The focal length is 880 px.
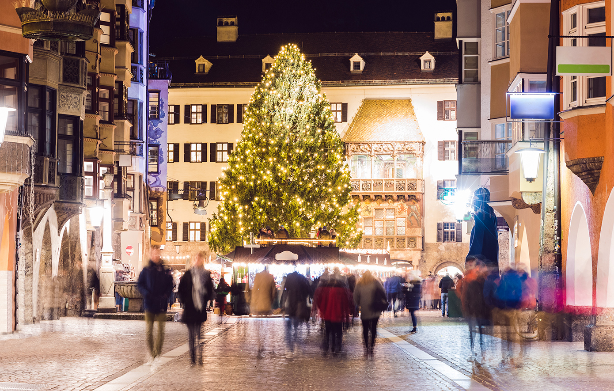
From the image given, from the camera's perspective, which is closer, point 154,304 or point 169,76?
point 154,304

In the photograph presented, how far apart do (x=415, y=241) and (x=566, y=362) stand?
4790cm

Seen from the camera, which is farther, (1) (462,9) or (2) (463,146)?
(1) (462,9)

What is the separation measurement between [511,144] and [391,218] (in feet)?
118

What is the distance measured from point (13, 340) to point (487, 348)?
10132 millimetres

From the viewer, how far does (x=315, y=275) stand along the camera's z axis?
35.9 meters

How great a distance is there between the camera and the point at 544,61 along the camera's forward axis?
23.2 m

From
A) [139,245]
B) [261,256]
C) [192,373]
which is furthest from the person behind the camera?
[139,245]

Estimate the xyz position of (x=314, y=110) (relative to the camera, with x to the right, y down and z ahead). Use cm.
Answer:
(40, -467, 4797)

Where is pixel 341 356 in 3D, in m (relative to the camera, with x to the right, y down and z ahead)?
(0.64, 3.02, 16.44)

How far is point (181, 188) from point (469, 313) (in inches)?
2019

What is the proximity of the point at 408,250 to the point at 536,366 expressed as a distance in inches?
1906

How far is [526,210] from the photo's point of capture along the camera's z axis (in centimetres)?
2780

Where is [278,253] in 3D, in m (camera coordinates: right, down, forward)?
(-1.01, 2.09, 31.59)

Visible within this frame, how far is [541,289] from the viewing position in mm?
18594

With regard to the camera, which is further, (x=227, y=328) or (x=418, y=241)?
(x=418, y=241)

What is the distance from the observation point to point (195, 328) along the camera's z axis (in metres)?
14.6

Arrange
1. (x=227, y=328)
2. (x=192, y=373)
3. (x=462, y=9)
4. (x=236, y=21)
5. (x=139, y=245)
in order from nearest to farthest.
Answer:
(x=192, y=373) → (x=227, y=328) → (x=462, y=9) → (x=139, y=245) → (x=236, y=21)

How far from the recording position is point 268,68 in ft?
224

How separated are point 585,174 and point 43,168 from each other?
14359 mm

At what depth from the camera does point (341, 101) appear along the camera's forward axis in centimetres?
6612

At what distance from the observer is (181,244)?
65.8m

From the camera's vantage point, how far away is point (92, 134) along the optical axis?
1382 inches
